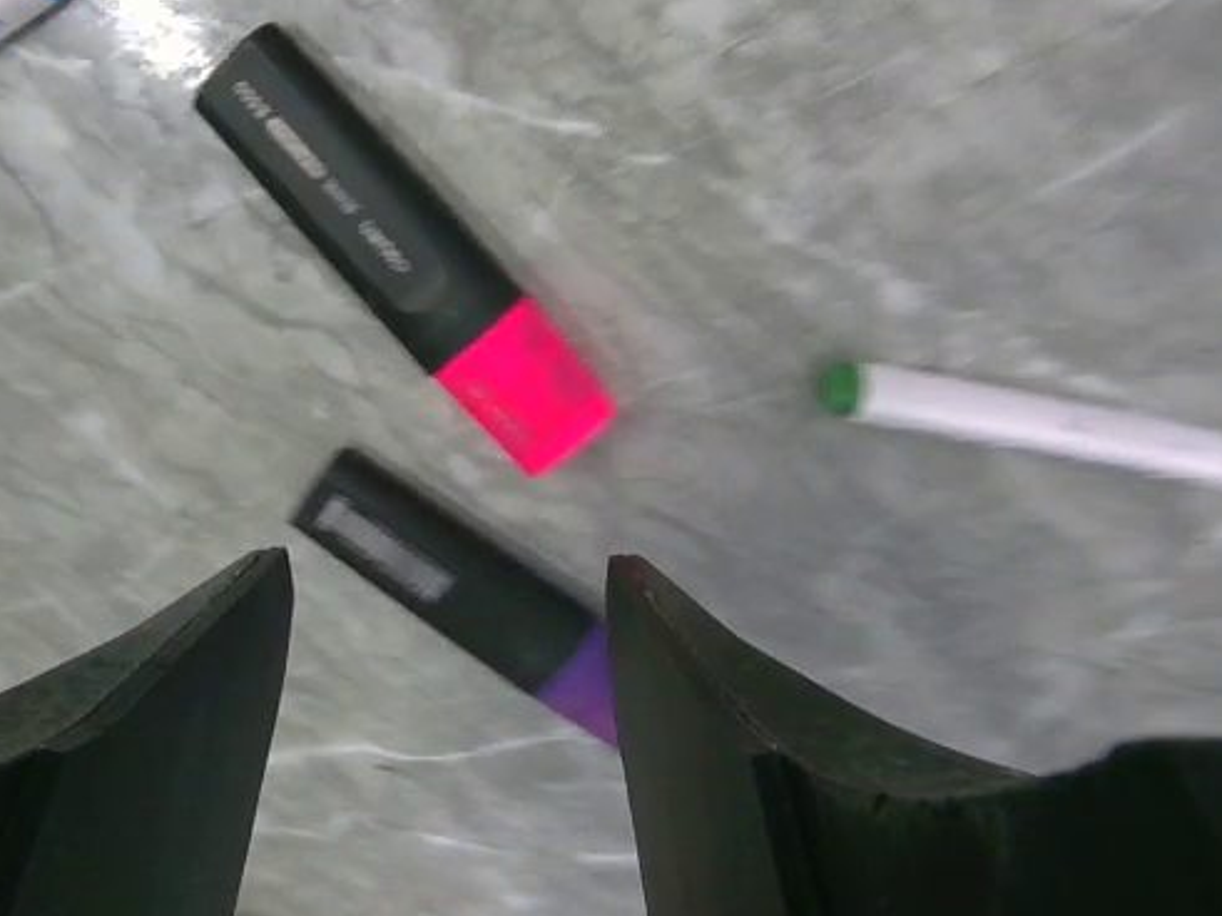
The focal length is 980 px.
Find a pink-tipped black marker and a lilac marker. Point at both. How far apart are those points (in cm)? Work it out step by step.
Pink-tipped black marker: at (372, 215), depth ≈ 19.4 cm
Lilac marker: at (499, 608), depth ≈ 22.8 cm
Offset in the image plane ≈ 8.7 cm
Depth offset = 22.8 - 19.4 = 3.4 cm
Total distance = √(offset in the image plane² + depth offset²) = √(8.7² + 3.4²) = 9.3 cm
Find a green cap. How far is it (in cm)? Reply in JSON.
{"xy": [842, 377], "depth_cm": 20.8}
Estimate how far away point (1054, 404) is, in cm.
20.5
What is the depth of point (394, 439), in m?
0.23
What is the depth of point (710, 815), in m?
0.08
